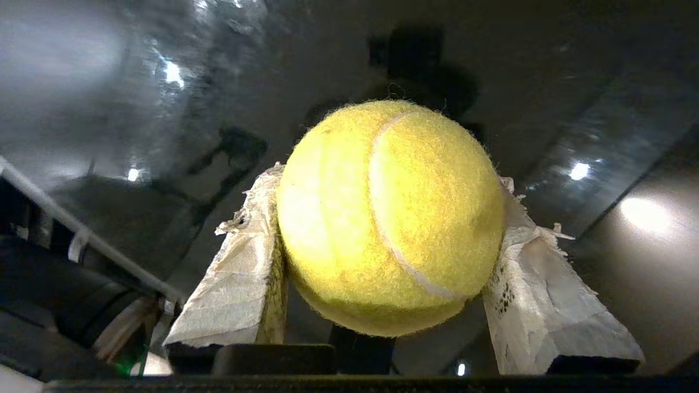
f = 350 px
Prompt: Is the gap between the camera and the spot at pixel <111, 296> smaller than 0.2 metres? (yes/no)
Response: No

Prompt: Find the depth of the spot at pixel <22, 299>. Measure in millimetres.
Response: Approximately 308 millimetres

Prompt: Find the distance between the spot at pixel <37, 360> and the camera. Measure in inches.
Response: Approximately 10.3 inches

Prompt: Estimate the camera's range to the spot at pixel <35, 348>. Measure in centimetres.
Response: Approximately 27.0 centimetres

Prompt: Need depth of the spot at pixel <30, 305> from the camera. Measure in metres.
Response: Approximately 0.305 metres

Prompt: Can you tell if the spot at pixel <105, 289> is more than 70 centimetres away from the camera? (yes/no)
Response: No

